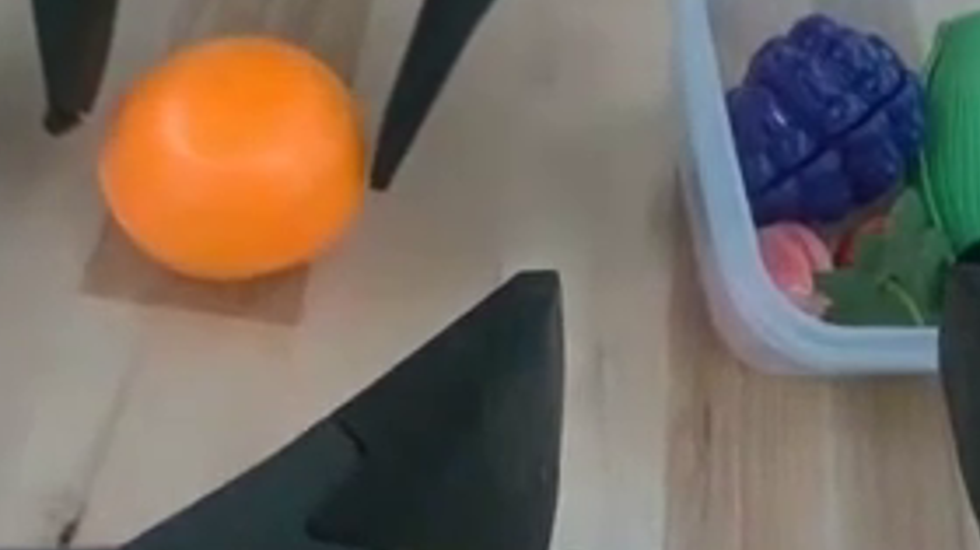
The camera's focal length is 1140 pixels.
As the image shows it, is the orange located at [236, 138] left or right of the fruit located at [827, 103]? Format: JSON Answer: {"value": "left"}
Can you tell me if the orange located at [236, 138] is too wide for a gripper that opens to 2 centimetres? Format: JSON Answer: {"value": true}
